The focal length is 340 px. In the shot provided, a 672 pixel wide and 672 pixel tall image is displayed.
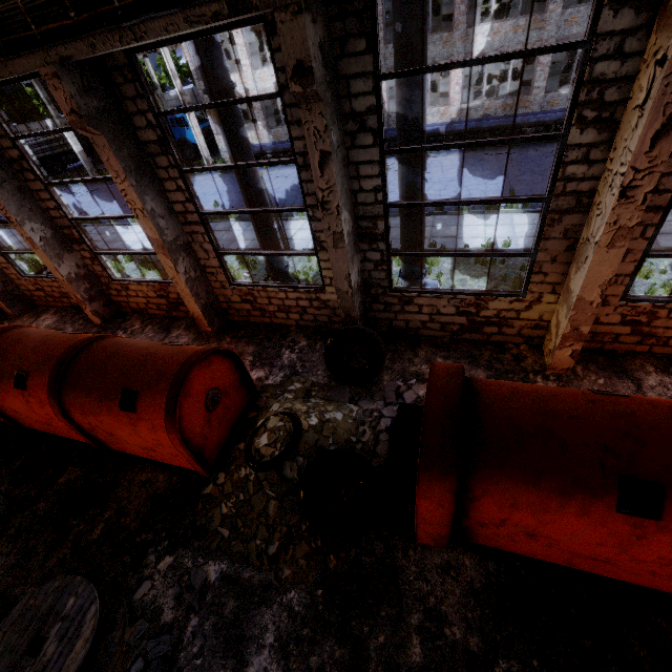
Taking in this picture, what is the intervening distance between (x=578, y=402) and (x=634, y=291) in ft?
24.1

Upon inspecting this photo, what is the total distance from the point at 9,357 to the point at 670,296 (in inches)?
531

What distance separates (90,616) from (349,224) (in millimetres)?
7409

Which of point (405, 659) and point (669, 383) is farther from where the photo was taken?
point (669, 383)

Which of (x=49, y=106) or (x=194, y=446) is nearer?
(x=194, y=446)

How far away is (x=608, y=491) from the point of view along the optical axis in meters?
3.78

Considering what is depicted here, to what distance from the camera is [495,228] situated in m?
12.9

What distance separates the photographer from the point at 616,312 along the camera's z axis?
22.0 ft

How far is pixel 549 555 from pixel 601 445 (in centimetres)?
194

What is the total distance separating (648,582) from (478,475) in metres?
2.68

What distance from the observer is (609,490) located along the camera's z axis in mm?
3773

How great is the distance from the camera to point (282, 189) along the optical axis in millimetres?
20344

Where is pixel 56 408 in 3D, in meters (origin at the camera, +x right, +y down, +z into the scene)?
(-5.61, 1.46, 6.74)

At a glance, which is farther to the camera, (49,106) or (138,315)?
(49,106)

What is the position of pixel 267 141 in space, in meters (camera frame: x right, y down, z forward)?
(-5.22, -14.78, 25.50)

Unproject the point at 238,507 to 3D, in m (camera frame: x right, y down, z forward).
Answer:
(-1.77, 3.12, 6.11)

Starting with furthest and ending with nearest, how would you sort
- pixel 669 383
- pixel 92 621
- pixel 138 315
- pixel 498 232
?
pixel 498 232, pixel 138 315, pixel 669 383, pixel 92 621

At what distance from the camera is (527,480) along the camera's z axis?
13.2 feet

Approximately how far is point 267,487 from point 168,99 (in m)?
63.3

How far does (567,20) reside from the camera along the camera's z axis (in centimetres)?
1719

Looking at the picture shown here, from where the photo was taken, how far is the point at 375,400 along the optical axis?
7.46 metres

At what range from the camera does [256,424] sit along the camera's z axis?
735cm

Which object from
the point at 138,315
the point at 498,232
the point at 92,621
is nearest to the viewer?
the point at 92,621
